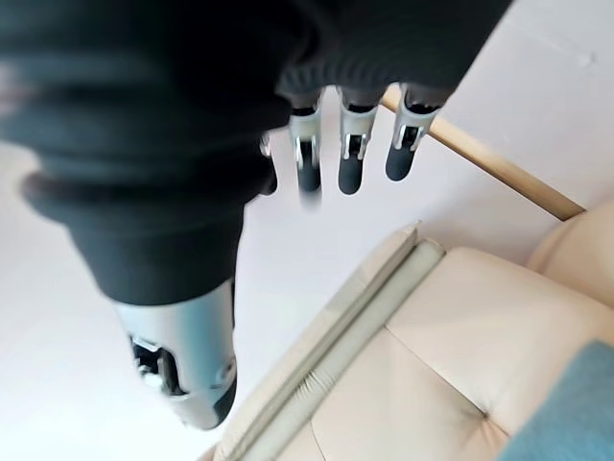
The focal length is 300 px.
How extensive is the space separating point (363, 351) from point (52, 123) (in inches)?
24.38

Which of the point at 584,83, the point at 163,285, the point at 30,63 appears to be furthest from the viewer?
the point at 584,83

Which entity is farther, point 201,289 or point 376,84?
point 201,289

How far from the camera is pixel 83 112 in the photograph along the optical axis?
0.237 feet

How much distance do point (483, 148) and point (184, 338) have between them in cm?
84.7

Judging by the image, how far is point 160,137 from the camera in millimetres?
78

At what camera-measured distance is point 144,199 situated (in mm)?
91

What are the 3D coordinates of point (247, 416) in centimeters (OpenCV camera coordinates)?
(-9.3, 35.9, 63.8)

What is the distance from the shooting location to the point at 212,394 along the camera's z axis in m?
0.148

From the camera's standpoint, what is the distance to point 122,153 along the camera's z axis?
0.261 ft

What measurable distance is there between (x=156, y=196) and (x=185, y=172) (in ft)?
0.038

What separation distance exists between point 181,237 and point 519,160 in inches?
33.67

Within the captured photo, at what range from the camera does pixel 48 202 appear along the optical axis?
8.9cm

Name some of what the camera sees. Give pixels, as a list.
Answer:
- blue cushion (566, 414)
- wooden strip (499, 168)

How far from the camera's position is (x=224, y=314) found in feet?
0.444

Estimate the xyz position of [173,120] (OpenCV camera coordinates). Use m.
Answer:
(-0.030, -0.031, 0.076)

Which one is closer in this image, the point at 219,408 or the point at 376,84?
the point at 376,84

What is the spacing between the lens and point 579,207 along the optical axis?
26.09 inches
